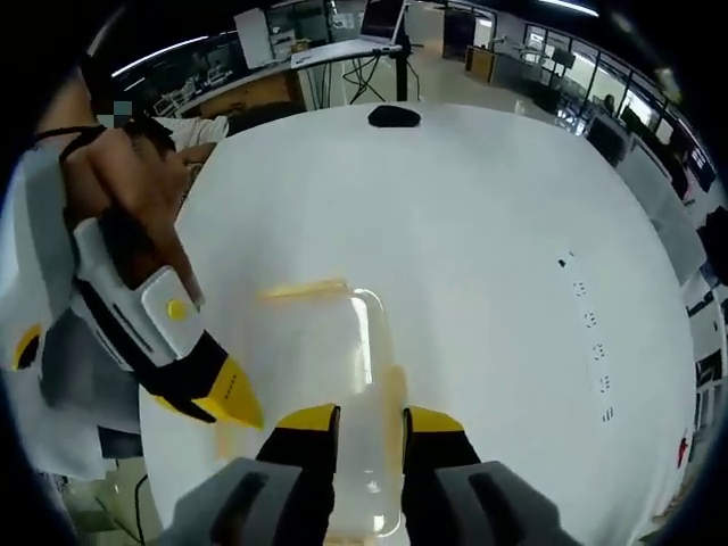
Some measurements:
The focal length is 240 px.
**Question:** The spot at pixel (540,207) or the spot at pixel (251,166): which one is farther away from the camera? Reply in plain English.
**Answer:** Looks like the spot at pixel (251,166).

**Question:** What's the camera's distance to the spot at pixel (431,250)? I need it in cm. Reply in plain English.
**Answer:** Somewhere near 25.2 cm.

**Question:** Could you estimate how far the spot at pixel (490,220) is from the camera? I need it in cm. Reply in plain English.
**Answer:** The spot at pixel (490,220) sits about 26.8 cm away.

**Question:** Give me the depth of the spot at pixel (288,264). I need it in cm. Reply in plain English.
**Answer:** About 25.8 cm.

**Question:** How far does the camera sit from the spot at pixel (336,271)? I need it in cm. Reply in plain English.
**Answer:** The camera is 24.9 cm from the spot at pixel (336,271).

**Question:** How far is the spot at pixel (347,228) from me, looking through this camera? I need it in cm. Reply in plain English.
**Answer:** 27.2 cm or so.

